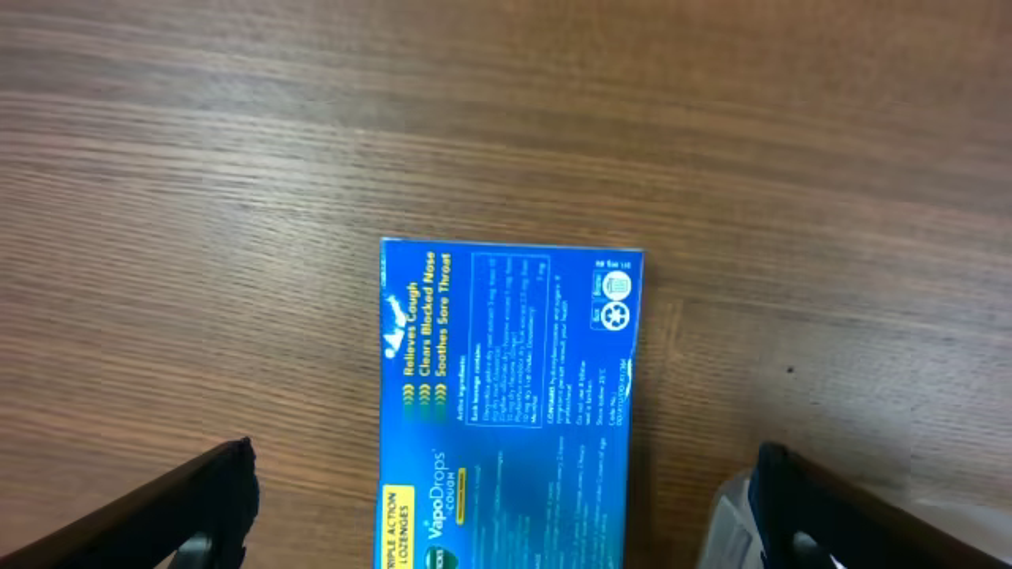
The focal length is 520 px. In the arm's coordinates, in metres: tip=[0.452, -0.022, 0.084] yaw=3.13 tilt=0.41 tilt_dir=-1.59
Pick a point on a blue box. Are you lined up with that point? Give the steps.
Blue box: pixel (511, 318)
Where the gripper would land: (505, 384)
Error right in the image ≈ 0.002 m
Error up in the image ≈ 0.021 m
Image right, in the arm's axes = (cos(yaw), sin(yaw)) = (cos(3.13), sin(3.13)) = (-1.000, 0.012)
Image up, in the arm's axes = (-sin(yaw), cos(yaw)) = (-0.012, -1.000)
Move = error right × image right + error up × image up = 0.002 × (-1.000, 0.012) + 0.021 × (-0.012, -1.000) = (-0.002, -0.021) m
New position = tip + move = (0.452, -0.022) + (-0.002, -0.021) = (0.450, -0.043) m
Length of the move = √((-0.002)² + (-0.021)²) = 0.021 m
Lined up (within 0.02 m)? 0.021 ≥ 0.02, so no
